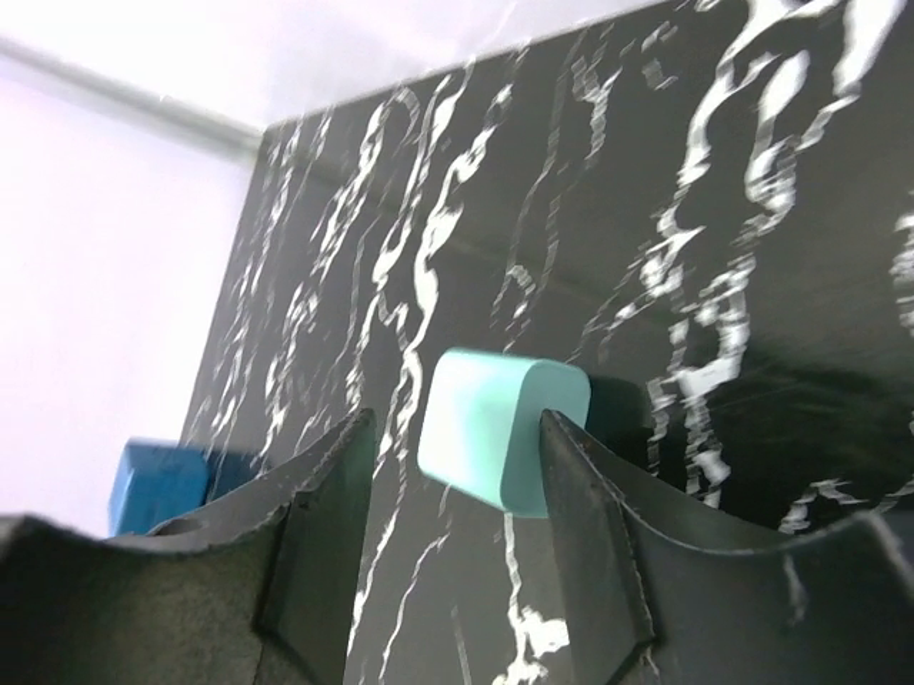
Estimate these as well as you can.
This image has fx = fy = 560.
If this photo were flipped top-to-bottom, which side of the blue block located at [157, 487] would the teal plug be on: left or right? Right
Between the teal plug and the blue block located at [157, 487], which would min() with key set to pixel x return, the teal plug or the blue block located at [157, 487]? The blue block
